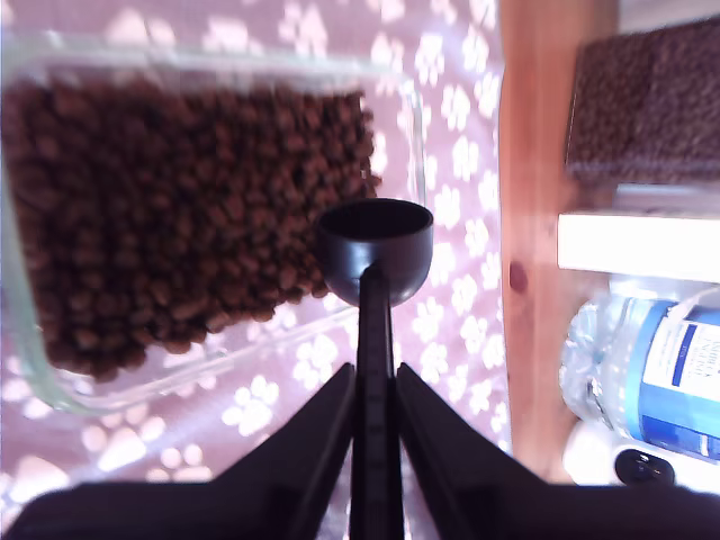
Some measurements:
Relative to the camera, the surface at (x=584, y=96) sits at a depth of 49.8 centimetres.
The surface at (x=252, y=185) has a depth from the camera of 21.6 centimetres.
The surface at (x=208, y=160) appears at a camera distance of 20.3 centimetres.
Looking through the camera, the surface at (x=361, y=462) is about 9.6 centimetres away.
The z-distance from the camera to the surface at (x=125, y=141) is 18.4 centimetres.
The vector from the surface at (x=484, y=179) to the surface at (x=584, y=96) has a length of 17.4 centimetres.
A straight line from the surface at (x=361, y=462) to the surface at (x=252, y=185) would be 14.9 centimetres long.
